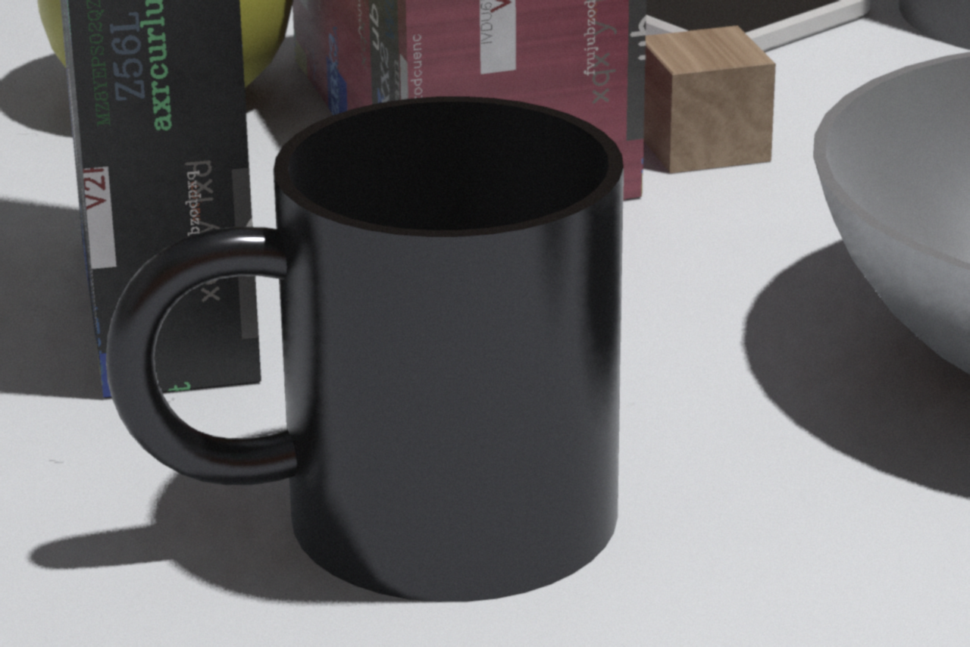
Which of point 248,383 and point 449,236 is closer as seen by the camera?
point 449,236

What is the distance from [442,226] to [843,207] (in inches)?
3.57

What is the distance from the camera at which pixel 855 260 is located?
58.5 cm

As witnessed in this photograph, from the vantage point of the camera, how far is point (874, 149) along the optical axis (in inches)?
24.78

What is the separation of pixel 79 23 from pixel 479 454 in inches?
5.36

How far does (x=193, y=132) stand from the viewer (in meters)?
0.571

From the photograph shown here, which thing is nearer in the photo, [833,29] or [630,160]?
[630,160]

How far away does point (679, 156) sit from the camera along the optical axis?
0.708 m

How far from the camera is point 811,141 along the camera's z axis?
2.396 feet

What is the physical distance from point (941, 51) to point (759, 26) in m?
0.058

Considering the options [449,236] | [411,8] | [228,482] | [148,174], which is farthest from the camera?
[411,8]

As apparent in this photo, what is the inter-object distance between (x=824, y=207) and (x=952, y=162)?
5.2 cm

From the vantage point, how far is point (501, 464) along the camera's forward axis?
19.95 inches

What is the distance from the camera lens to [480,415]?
501 mm

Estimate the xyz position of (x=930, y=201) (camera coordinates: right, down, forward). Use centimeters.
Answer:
(11.2, -3.1, 64.0)

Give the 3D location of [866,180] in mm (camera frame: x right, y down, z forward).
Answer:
(94, -35, 623)

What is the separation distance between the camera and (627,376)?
0.605 metres
